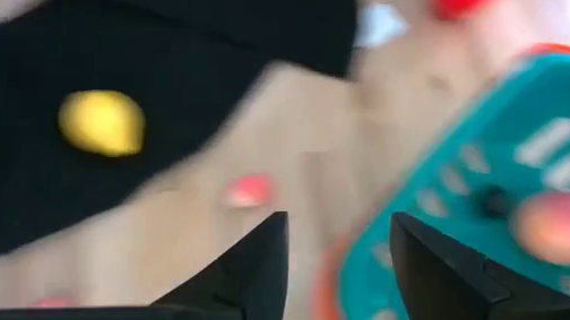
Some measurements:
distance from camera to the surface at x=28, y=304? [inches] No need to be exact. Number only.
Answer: 11
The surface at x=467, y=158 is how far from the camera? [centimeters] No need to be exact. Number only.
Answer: 28
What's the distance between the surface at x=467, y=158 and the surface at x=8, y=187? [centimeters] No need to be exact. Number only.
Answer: 36
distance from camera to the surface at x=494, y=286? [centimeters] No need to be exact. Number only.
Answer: 6
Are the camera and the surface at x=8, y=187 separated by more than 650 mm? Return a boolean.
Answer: false
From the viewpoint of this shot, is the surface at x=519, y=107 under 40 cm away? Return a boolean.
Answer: true
